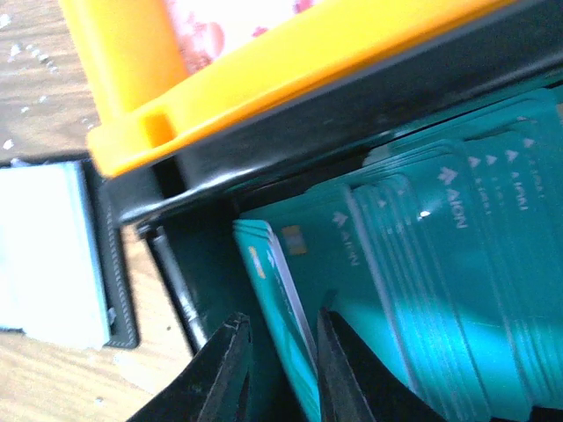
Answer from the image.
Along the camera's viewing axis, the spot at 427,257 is 10.4 centimeters out.
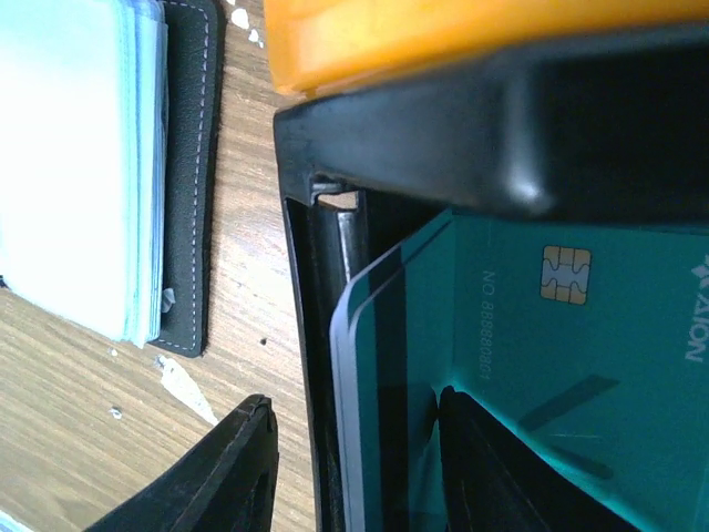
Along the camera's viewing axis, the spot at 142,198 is 11.8 centimeters out.
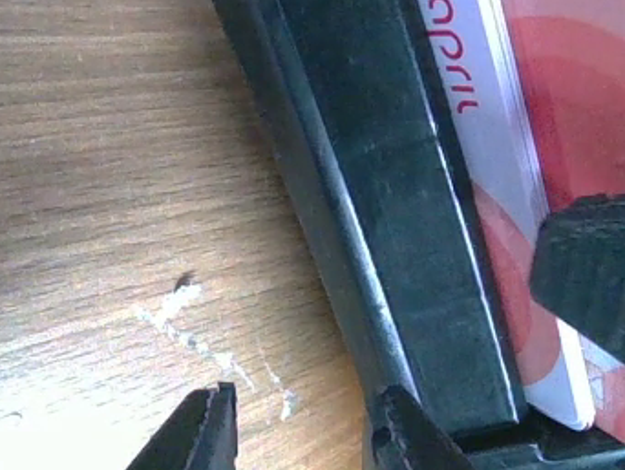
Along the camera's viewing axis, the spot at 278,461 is 15.7 centimeters out.
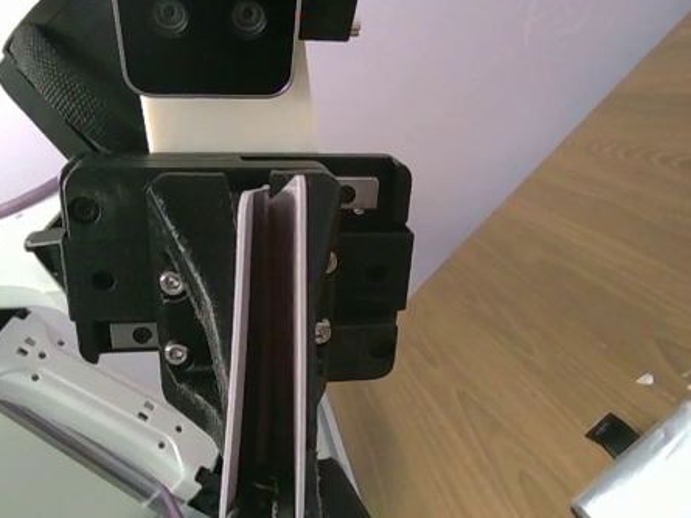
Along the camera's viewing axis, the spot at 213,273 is 12.7 centimeters out.
